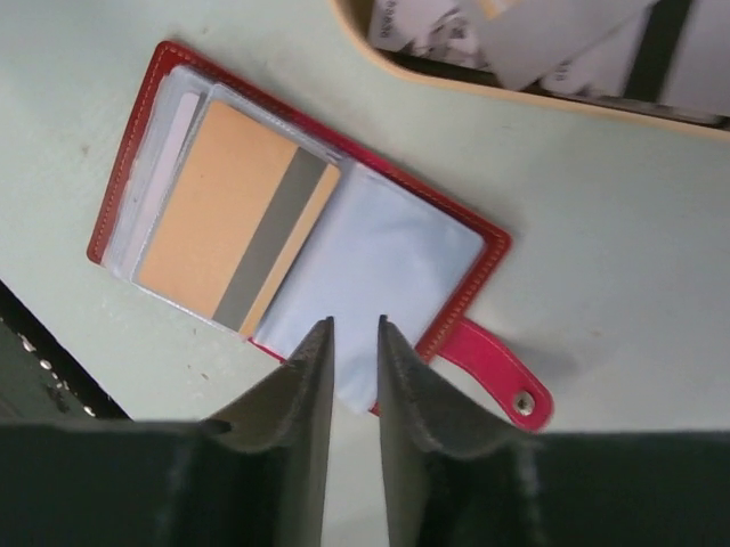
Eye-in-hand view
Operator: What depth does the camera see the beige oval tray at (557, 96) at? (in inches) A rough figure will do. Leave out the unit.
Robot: 6
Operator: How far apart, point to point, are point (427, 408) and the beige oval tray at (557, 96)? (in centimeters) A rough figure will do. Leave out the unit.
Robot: 12
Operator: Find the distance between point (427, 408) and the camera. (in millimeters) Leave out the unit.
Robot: 83
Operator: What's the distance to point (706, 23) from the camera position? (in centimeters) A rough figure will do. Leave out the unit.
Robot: 14
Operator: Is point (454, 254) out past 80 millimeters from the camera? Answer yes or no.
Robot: yes
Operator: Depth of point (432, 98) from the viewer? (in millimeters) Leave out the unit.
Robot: 186
